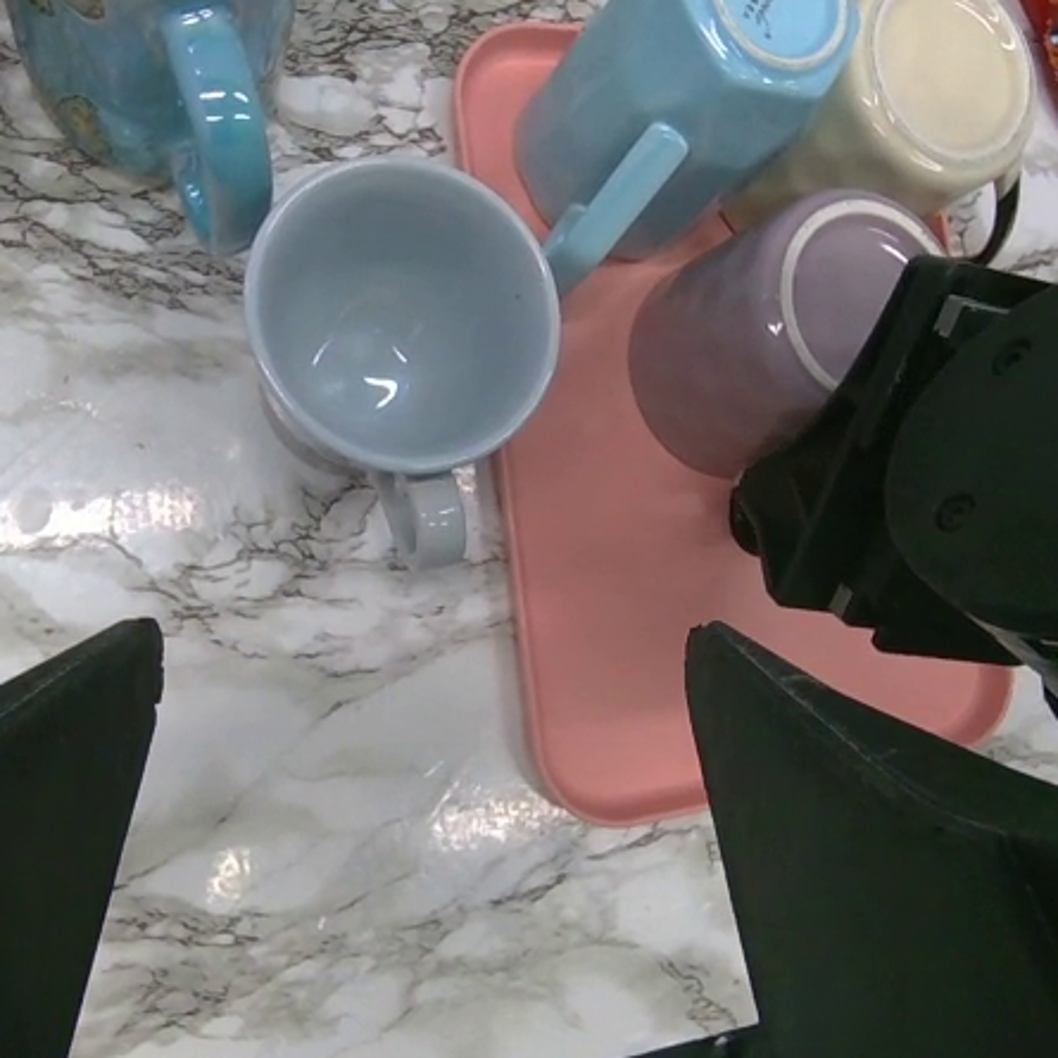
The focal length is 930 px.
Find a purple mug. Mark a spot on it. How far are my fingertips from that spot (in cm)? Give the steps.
Where the fingertips would meet: at (420, 642), depth ≈ 14.9 cm
Purple mug: at (742, 345), depth ≈ 29.9 cm
Forward = object depth − fingertip depth = 29.9 − 14.9 = 15.0 cm
Right of the fingertips ≈ 9.7 cm
Down from the fingertips ≈ -7.6 cm
Total distance = √(forward² + right² + down²) = √(15.0² + 9.7² + (-7.6)²) = 19.4 cm
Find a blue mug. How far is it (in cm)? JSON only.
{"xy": [709, 60], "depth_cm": 26.4}
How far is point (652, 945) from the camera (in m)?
0.353
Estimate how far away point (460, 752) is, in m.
0.338
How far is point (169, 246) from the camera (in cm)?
32.4
